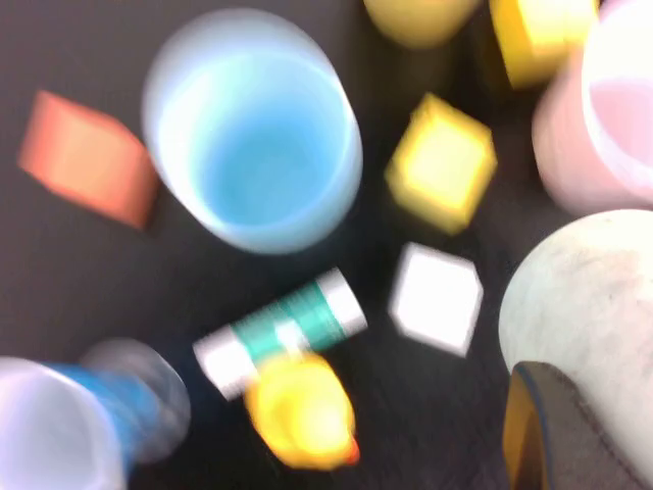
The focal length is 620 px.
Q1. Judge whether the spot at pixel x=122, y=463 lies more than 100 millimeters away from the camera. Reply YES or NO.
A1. YES.

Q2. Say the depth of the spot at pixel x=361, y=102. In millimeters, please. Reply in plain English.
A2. 357 millimeters.

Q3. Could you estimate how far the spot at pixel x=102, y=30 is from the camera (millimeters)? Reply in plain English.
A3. Somewhere near 356 millimeters.

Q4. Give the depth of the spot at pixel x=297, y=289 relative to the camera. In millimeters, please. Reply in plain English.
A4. Looks like 340 millimeters.

